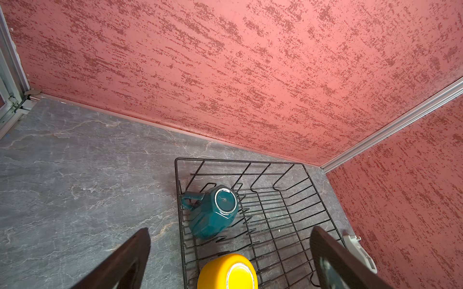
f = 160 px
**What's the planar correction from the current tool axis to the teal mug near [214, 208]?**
Move the gripper 3 centimeters left and 14 centimeters down.

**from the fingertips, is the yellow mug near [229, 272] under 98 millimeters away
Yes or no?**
No

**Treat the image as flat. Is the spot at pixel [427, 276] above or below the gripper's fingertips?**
The spot at pixel [427, 276] appears below the gripper's fingertips in the image.

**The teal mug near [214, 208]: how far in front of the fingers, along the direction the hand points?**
Estimated 15 centimeters.

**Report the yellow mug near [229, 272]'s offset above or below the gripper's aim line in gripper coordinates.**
It's 20 centimeters down in the gripper's frame.

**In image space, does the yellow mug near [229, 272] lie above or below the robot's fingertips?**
The yellow mug near [229, 272] appears below the robot's fingertips in the camera image.

